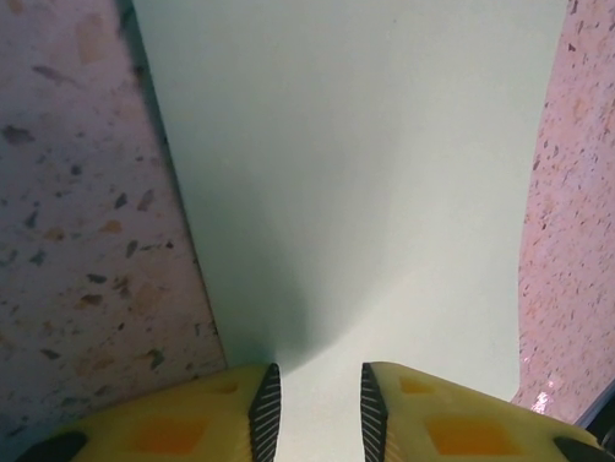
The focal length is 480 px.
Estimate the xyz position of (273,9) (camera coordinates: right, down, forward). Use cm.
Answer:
(-0.5, -3.1, 6.4)

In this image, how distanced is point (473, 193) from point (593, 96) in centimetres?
5.6

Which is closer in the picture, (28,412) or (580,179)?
(28,412)

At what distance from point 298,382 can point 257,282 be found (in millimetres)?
30

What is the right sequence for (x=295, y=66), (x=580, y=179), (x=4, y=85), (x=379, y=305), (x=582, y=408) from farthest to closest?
(x=582, y=408), (x=580, y=179), (x=379, y=305), (x=295, y=66), (x=4, y=85)

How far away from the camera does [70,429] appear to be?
6.5cm

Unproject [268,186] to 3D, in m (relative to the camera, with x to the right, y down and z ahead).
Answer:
(-0.006, -0.007, 0.076)

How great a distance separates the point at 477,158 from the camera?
0.359 ft

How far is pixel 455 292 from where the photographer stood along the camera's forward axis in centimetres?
12.7

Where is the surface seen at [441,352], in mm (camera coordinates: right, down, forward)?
(38, 34, 137)

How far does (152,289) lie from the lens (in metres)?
0.070

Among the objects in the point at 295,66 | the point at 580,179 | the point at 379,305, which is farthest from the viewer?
the point at 580,179

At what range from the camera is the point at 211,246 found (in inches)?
2.90

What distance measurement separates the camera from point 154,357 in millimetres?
75

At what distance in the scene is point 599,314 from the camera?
0.225 meters

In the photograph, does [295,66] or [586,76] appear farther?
[586,76]

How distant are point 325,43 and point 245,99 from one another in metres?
0.016

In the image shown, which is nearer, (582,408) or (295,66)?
(295,66)

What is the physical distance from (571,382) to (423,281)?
174 mm

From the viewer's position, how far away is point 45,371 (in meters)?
0.065

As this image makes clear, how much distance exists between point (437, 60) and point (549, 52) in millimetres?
42

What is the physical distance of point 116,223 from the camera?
0.063m

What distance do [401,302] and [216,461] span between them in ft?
0.213
